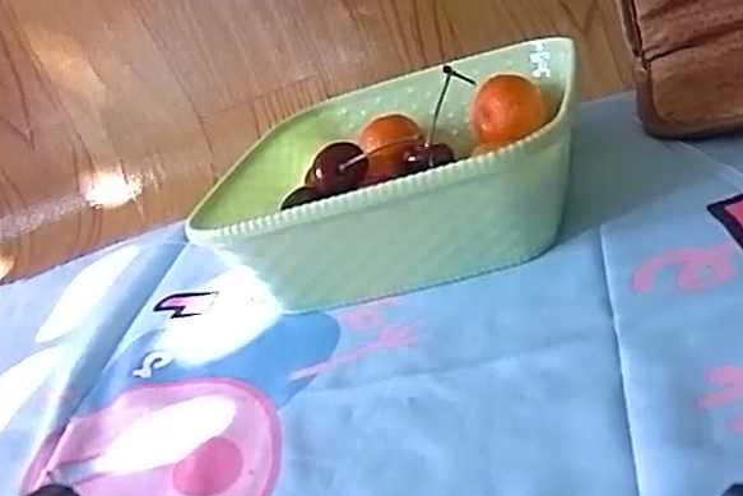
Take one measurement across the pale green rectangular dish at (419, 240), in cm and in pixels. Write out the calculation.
Real size: about 16.4 cm
Edges: (188, 240), (571, 138)
Size in the image = sqrt((571 - 188)^2 + (240 - 138)^2) = 396 px
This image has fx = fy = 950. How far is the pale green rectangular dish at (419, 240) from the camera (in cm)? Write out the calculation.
Distance = focal length * real size / size in the image = 950 * 16.4 / 396 = 39.3 cm
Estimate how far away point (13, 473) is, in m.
0.386
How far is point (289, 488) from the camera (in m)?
0.310
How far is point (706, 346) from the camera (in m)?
0.290
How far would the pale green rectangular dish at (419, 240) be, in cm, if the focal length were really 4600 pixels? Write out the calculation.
Distance = focal length * real size / size in the image = 4600 * 16.4 / 396 = 190.5 cm
